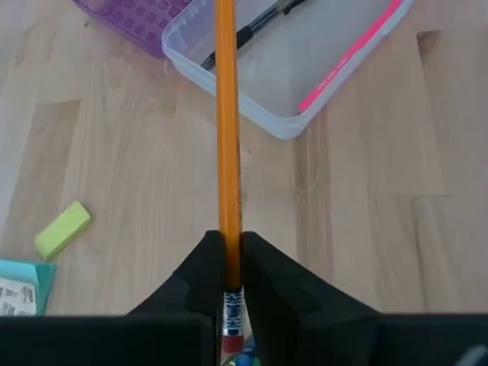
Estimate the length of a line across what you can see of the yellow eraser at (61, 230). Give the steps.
Physical size ≈ 4.8 cm
Opposite edges: (39, 251), (85, 209)
Apparent size = sqrt((85 - 39)^2 + (251 - 209)^2) = 62 px
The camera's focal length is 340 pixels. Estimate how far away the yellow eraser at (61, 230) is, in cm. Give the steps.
Distance = focal length * physical size / apparent size = 340 * 4.8 / 62 = 26.3 cm
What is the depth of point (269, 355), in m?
0.08
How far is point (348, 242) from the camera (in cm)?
21.4
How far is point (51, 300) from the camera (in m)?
0.25
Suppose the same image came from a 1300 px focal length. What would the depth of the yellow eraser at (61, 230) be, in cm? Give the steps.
Distance = focal length * physical size / apparent size = 1300 * 4.8 / 62 = 100.6 cm
